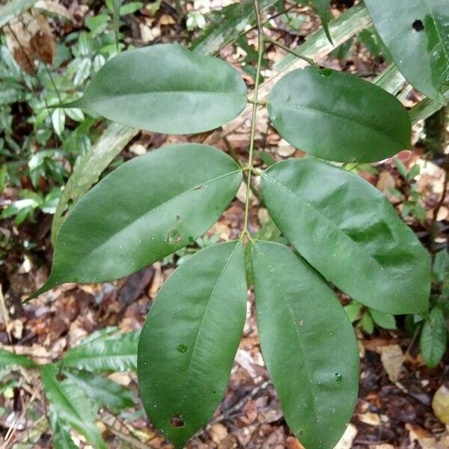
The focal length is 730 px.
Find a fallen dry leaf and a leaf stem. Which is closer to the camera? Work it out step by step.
Fallen dry leaf: pixel (31, 40), depth ≈ 83.2 cm
Leaf stem: pixel (289, 50), depth ≈ 41.3 cm
Depths: 41.3 < 83.2
Closer to the camera: leaf stem
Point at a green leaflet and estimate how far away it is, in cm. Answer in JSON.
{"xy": [143, 212], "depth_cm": 36.0}
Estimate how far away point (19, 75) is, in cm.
80.9
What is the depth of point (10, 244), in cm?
81.3
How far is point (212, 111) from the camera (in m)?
0.378
